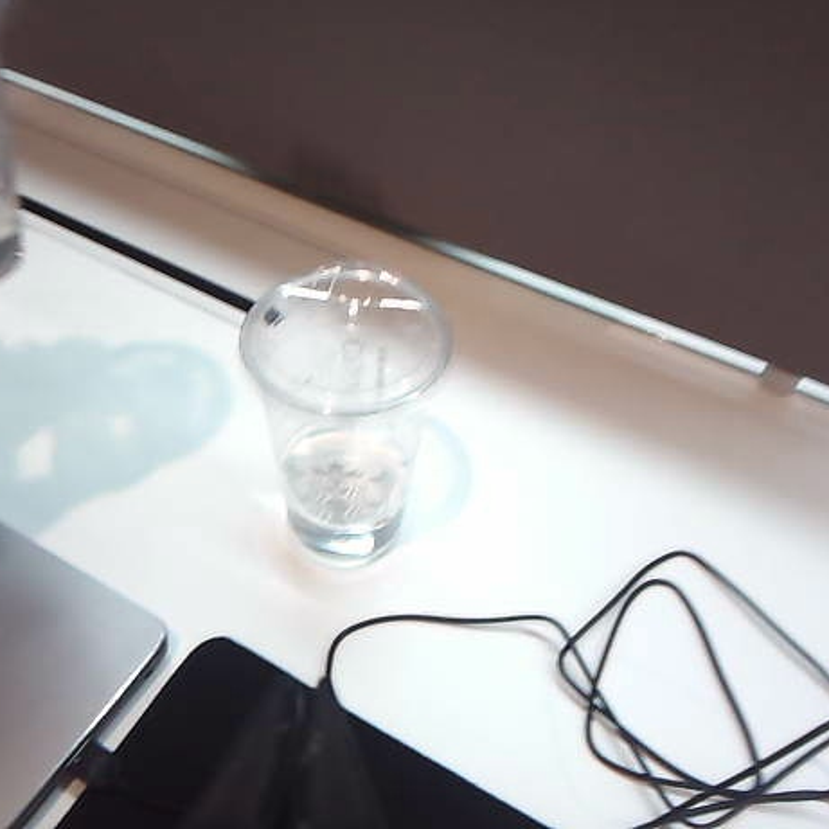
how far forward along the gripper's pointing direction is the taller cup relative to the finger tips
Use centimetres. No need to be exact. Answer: 22
